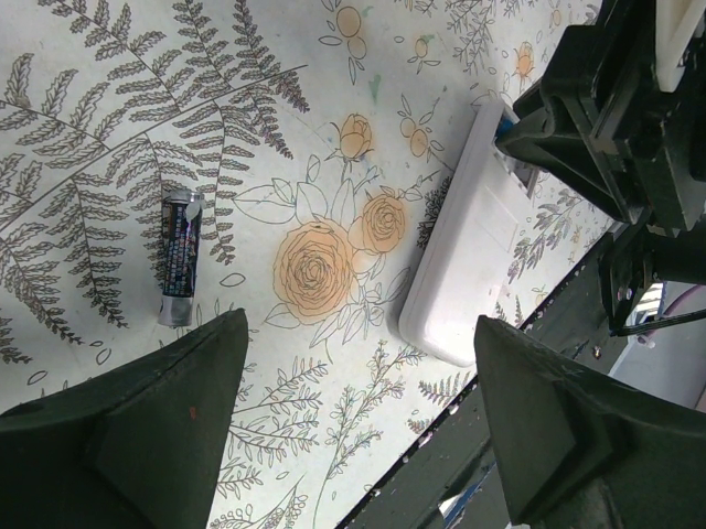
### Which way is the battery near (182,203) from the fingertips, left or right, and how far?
Best guess: 54 millimetres to the left.

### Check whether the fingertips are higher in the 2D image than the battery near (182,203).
No.

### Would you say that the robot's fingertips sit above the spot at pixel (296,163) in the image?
No.

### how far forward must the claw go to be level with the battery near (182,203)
Close to 25 millimetres.

